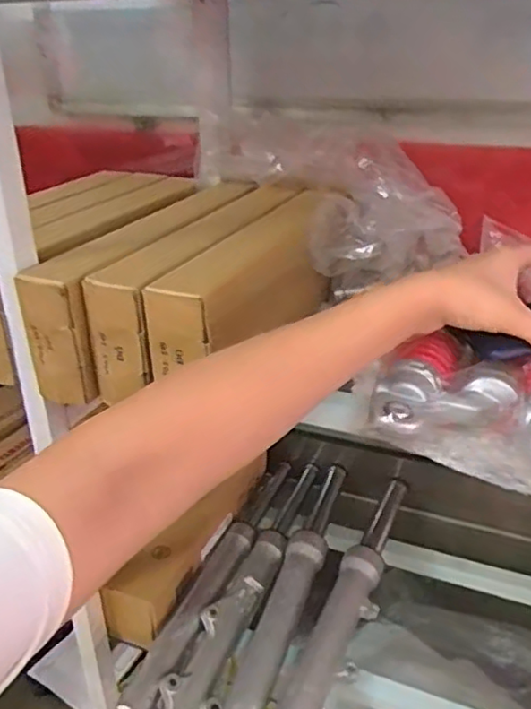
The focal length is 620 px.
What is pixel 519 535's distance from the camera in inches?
34.18

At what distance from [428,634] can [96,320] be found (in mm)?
696

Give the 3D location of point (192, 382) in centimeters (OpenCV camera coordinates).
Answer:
(-4.3, 1.7, 37.3)

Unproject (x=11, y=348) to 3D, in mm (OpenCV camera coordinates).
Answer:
(-223, -5, 548)

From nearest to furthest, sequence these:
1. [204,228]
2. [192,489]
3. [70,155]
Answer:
[192,489] → [204,228] → [70,155]

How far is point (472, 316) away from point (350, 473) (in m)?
0.525

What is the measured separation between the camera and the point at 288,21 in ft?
2.477

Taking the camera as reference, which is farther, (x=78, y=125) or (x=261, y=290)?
(x=78, y=125)

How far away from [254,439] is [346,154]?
1.400 feet

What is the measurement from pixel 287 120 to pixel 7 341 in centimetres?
44.1

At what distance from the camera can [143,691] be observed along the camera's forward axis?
2.082ft

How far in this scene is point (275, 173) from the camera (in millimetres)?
717

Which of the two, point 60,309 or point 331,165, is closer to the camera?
point 60,309

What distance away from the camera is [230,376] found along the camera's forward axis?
0.383 metres

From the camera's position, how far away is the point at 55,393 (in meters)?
0.536

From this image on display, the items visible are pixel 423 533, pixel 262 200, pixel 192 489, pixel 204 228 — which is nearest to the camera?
pixel 192 489

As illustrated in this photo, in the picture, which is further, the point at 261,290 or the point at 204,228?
the point at 204,228

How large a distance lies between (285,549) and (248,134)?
526 mm

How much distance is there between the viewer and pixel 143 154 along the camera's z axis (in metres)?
0.987

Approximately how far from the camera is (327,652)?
66.5 cm

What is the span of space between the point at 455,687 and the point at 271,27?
0.858 m

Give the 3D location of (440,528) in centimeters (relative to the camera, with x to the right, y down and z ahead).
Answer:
(25.1, 25.0, 89.1)

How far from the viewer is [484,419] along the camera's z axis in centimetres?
46.9
